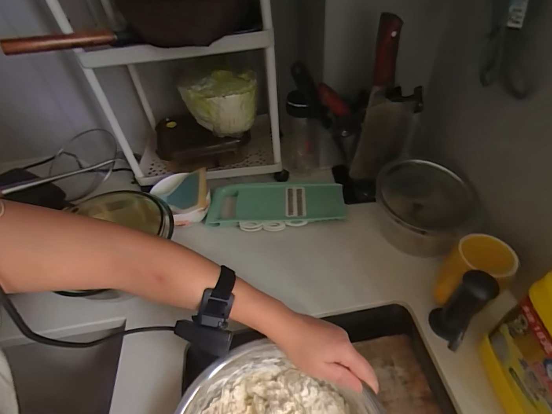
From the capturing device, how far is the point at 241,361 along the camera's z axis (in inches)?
16.21

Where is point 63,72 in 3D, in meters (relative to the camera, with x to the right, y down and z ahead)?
(-0.452, -0.287, 0.666)

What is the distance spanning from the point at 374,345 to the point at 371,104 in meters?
0.381

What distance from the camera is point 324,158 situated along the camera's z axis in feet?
2.240

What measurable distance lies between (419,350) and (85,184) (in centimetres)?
77.4

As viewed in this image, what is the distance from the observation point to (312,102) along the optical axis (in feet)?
1.777

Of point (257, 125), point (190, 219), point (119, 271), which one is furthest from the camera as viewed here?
point (257, 125)

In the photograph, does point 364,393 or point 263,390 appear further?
point 263,390

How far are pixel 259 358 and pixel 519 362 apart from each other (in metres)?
0.302

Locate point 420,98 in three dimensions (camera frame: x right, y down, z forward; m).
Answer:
(0.235, -0.177, 0.512)

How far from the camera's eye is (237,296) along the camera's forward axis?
1.216 ft

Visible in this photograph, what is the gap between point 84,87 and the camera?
68.8 cm

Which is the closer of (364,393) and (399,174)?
(364,393)

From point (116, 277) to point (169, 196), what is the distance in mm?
276

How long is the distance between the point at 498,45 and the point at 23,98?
2.946 feet

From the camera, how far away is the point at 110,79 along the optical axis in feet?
2.094

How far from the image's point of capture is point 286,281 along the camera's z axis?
59.5 cm

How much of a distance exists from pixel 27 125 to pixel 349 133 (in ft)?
2.394

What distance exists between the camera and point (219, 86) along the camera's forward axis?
0.557 meters

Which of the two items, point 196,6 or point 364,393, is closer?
point 364,393

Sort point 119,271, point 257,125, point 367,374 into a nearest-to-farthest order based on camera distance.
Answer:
point 119,271, point 367,374, point 257,125

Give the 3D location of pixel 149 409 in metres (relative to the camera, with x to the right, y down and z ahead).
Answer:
(-0.172, 0.276, 0.428)

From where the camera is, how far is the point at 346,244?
0.582m
